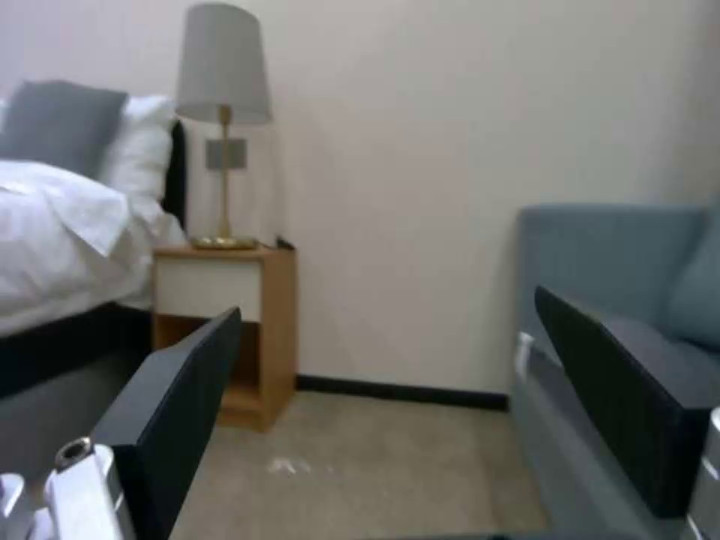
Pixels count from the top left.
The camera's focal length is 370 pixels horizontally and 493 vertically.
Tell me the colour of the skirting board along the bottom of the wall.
The skirting board is black.
Which is farther from the spot the photo was taken from, the spot at (192, 40) or the spot at (22, 442)?
spot at (192, 40)
From the lamp located at (224, 68), how far is the spot at (311, 348)? (in metres) No need to be exact.
0.8
Next, the distance between the spot at (559, 25) and the spot at (22, 442). (in metres) No need to be exact.
1.8
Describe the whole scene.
The photo shows a room with a bed on the left, a wooden nightstand with a lamp on it, and a sofa on the right. A plain, pale wall fills the background above a beige floor. The dark jaws of a gripper reach in from both sides of the view.
Can you tell how far the lamp located at (224, 68) is from the camera? (in metres) No need to be exact.
1.1
